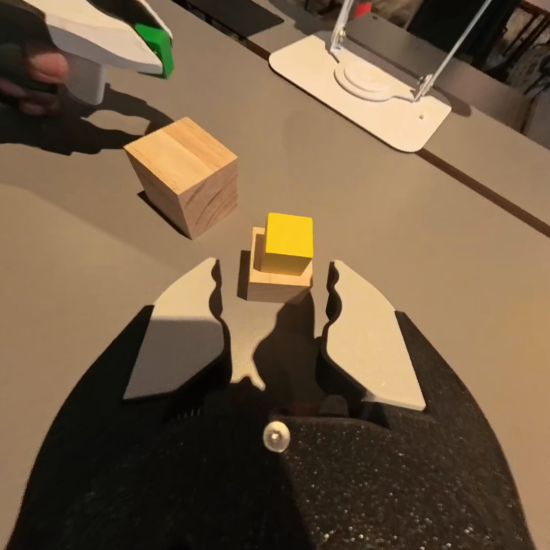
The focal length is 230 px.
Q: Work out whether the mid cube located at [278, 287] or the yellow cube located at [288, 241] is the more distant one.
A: The mid cube.
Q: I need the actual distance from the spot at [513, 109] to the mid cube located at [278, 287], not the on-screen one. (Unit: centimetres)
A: Approx. 208.8 centimetres.
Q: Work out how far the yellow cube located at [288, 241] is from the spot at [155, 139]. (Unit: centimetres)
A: Approx. 11.5 centimetres.
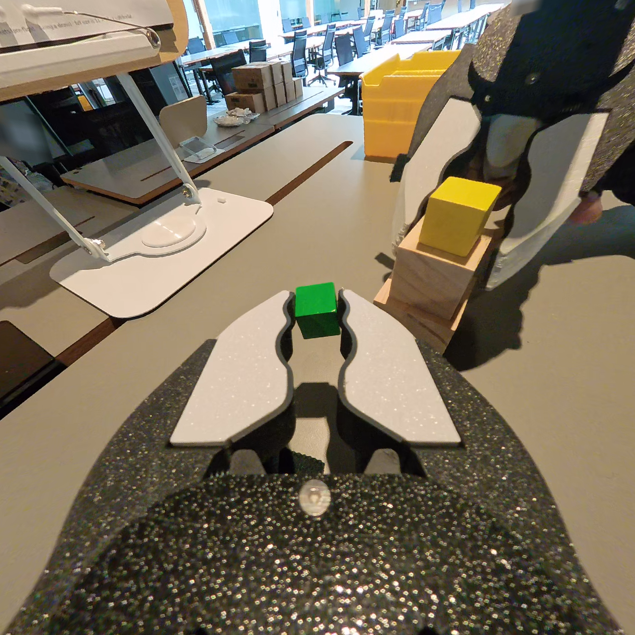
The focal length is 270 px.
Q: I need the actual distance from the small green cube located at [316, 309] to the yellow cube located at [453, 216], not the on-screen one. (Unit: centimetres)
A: Approx. 7.6 centimetres.
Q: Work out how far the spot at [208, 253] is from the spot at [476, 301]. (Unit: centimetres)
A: Approx. 27.1 centimetres.
